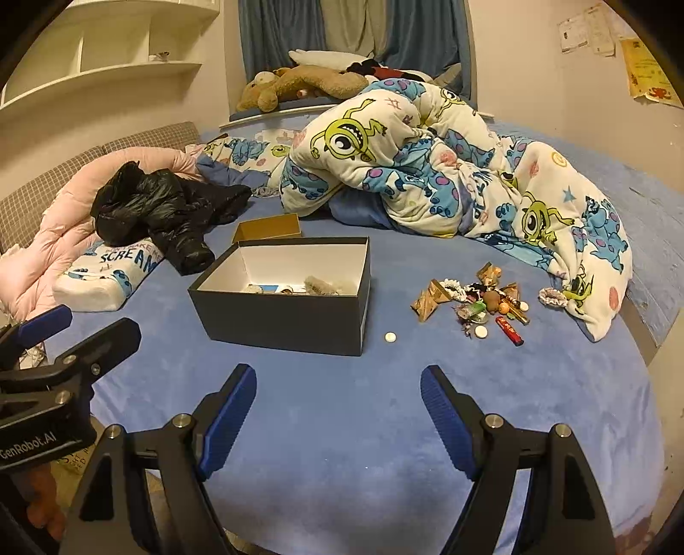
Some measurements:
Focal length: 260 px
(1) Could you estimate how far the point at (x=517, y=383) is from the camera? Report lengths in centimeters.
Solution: 33.1
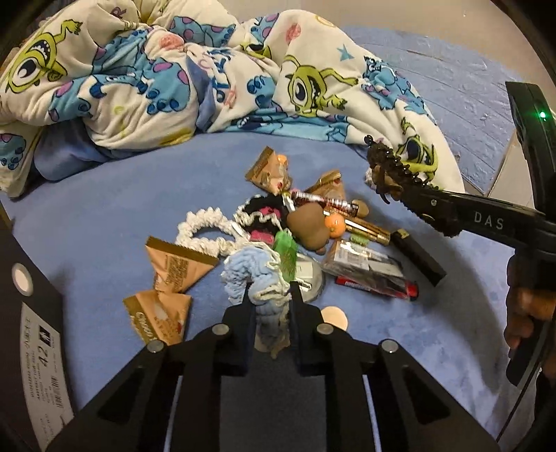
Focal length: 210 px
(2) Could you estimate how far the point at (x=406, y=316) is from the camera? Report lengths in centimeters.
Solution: 14.4
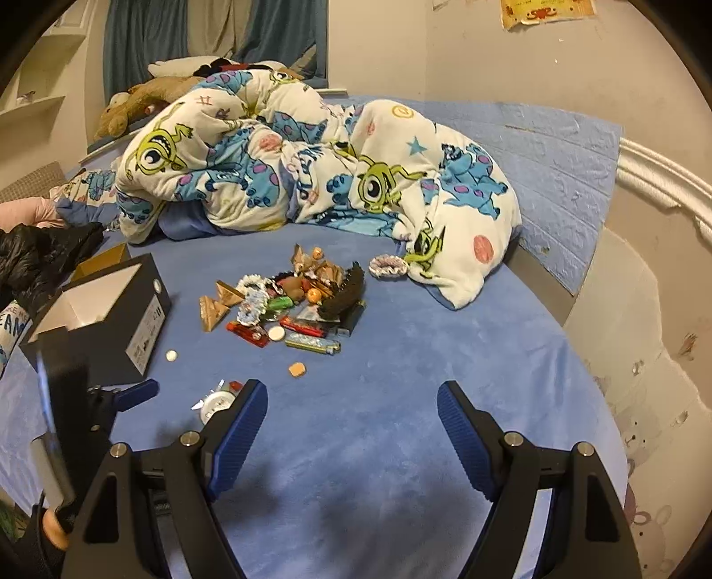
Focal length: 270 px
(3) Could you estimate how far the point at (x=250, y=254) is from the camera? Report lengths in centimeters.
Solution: 61.1
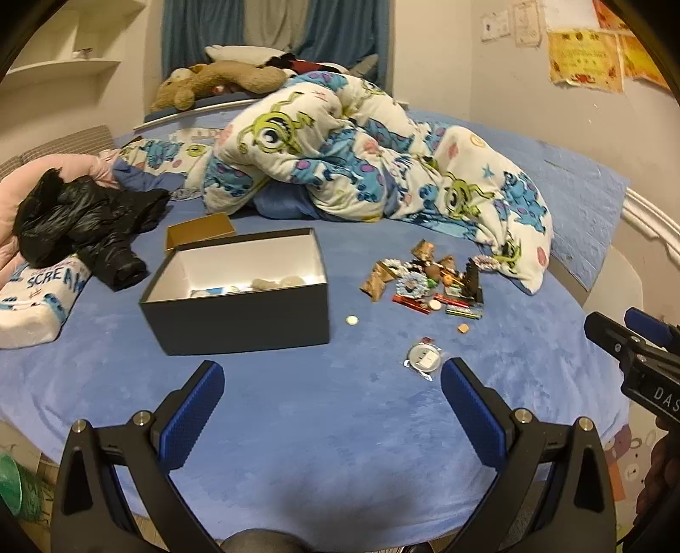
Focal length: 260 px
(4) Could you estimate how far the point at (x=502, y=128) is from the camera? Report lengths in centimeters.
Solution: 86.7
